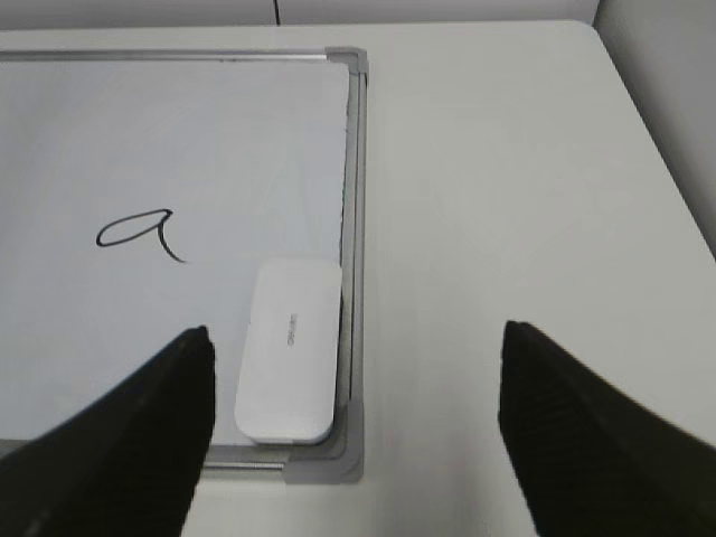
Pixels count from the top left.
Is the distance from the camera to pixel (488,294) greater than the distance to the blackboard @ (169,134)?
no

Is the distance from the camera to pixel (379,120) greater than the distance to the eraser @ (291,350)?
yes

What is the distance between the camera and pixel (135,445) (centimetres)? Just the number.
7.9

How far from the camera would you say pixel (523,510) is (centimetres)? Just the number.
31.9

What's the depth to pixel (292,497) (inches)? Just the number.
12.8

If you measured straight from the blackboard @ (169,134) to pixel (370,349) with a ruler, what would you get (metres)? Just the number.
0.296

